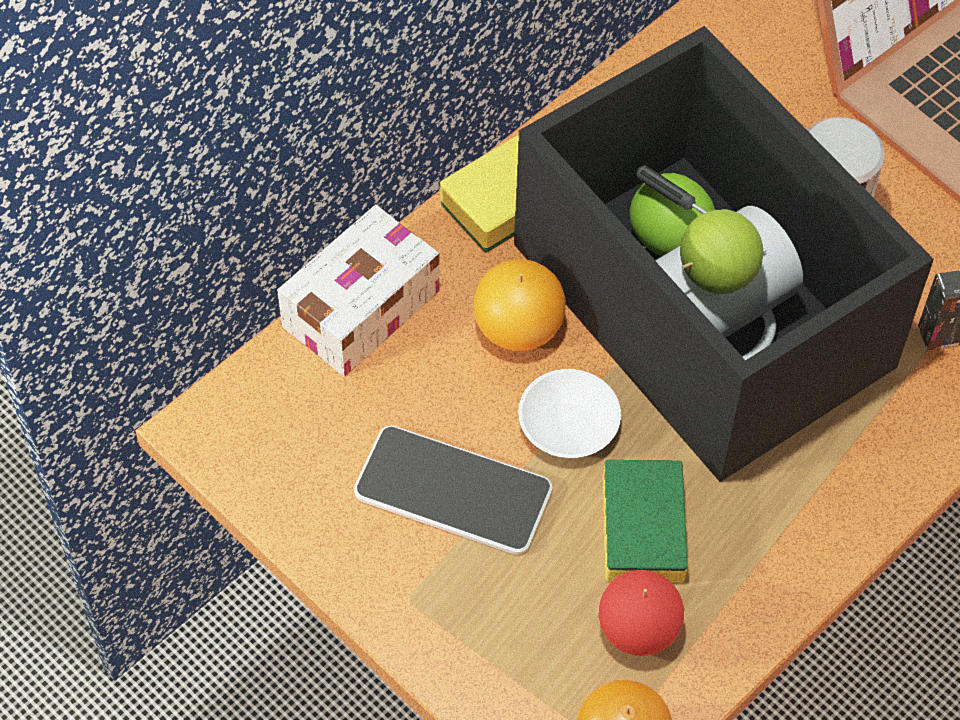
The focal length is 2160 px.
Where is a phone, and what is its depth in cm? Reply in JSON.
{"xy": [453, 489], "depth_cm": 182.2}
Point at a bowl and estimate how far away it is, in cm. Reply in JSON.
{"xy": [569, 413], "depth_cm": 186.7}
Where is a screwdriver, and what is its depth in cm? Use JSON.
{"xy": [668, 189], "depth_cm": 186.9}
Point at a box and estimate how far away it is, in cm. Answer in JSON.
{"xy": [359, 290], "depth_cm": 186.2}
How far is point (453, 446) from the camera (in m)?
1.844
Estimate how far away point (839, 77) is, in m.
2.035
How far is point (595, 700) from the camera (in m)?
1.667
